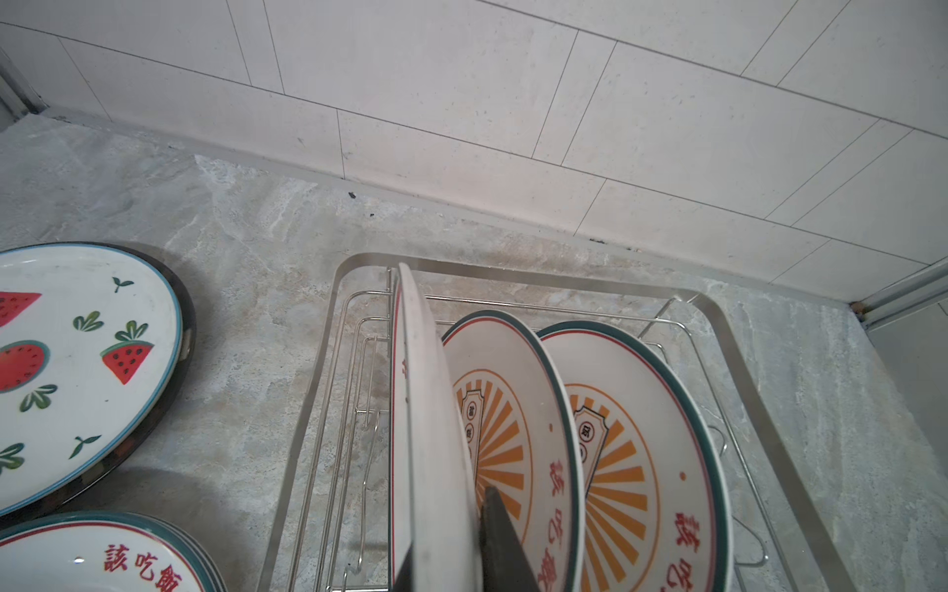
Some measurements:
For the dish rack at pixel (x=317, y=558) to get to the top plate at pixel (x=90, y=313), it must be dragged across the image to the left.
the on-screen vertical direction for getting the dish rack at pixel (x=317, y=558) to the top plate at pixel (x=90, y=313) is up
